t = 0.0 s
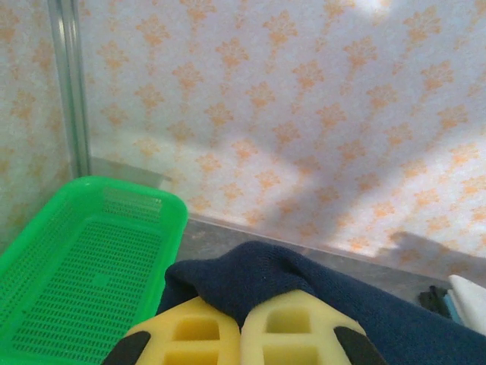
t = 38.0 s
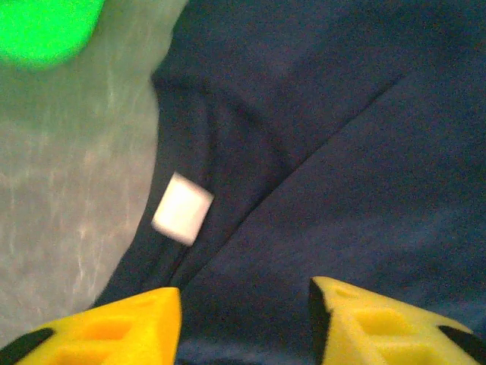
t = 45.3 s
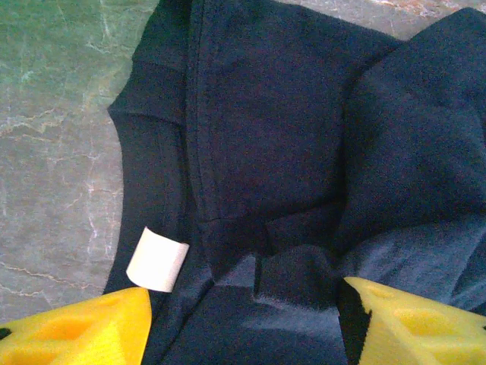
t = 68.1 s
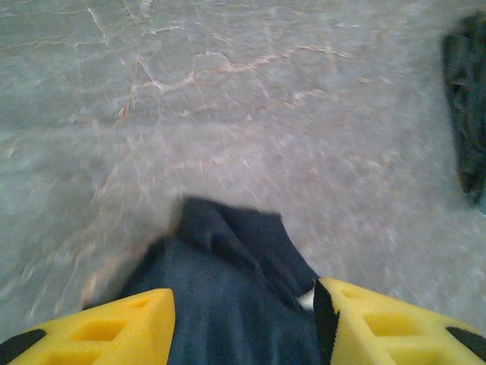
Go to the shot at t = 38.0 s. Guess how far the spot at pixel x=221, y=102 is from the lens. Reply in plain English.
Measured from the camera, the spot at pixel x=221, y=102 is 16.3 centimeters away.

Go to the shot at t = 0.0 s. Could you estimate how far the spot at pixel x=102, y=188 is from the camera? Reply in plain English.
In camera coordinates, the spot at pixel x=102, y=188 has a depth of 65.5 centimeters.

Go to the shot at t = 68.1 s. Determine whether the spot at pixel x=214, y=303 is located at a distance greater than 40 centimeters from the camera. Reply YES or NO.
NO

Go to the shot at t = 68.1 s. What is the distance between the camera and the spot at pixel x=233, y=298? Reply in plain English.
The distance from the camera to the spot at pixel x=233, y=298 is 21.0 centimeters.

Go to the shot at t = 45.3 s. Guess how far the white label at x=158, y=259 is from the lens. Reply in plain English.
The camera's distance to the white label at x=158, y=259 comes out to 13.7 centimeters.

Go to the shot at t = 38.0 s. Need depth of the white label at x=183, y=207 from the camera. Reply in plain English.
Relative to the camera, the white label at x=183, y=207 sits at a depth of 15.3 centimeters.

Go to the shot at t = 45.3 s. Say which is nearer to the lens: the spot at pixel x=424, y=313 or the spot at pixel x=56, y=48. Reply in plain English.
Comparing the spot at pixel x=424, y=313 and the spot at pixel x=56, y=48, the smaller distance from the camera belongs to the spot at pixel x=424, y=313.

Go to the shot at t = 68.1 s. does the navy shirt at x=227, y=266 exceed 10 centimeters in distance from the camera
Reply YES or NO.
YES

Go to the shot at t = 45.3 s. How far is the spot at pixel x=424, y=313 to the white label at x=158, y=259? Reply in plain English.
Measured point to point, the spot at pixel x=424, y=313 and the white label at x=158, y=259 are 10.5 centimeters apart.

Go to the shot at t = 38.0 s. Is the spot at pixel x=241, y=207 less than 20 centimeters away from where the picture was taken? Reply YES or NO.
YES

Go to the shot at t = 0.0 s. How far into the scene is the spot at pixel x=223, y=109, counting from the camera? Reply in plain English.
The spot at pixel x=223, y=109 lies at roughly 59.7 centimeters from the camera.

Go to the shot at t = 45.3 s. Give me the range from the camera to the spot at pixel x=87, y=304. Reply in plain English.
The camera's distance to the spot at pixel x=87, y=304 comes out to 7.7 centimeters.

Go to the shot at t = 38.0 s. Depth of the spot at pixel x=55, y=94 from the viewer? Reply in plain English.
From where the picture was taken, the spot at pixel x=55, y=94 is about 17.0 centimeters away.

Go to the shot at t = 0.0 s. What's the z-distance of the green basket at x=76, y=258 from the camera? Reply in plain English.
Relative to the camera, the green basket at x=76, y=258 sits at a depth of 59.4 centimeters.

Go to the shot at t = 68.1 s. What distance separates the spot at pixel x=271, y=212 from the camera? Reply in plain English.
The range from the camera to the spot at pixel x=271, y=212 is 25.2 centimeters.

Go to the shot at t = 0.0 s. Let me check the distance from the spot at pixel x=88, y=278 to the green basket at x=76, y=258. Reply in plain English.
The distance from the spot at pixel x=88, y=278 to the green basket at x=76, y=258 is 5.5 centimeters.

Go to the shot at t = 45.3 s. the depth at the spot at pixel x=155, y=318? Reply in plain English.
From the lens, the spot at pixel x=155, y=318 is about 14.4 centimeters away.

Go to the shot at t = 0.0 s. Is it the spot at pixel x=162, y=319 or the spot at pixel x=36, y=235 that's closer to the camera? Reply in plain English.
Between the spot at pixel x=162, y=319 and the spot at pixel x=36, y=235, the one closer to the camera is the spot at pixel x=162, y=319.

